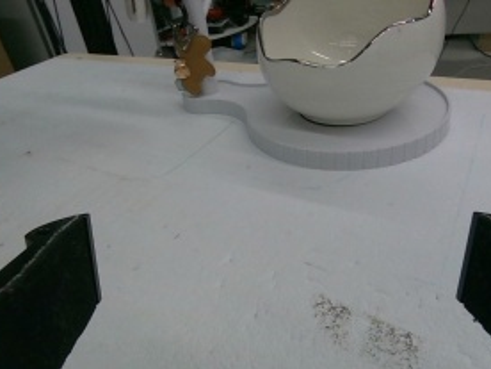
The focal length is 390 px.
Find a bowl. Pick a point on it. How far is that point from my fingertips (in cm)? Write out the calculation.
Where the fingertips would meet: at (267, 242), depth: about 11.2 cm
Bowl: at (369, 49), depth: about 24.1 cm
Forward = object depth - fingertip depth = 24.1 - 11.2 = 12.9 cm
Right of the fingertips: about 7.4 cm
Down from the fingertips: about -11.1 cm
Distance = sqrt(forward^2 + right^2 + down^2) = sqrt(12.9^2 + 7.4^2 + (-11.1)^2) = 18.6 cm
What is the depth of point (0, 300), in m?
0.058
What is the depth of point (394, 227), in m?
0.228
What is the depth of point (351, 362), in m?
0.166
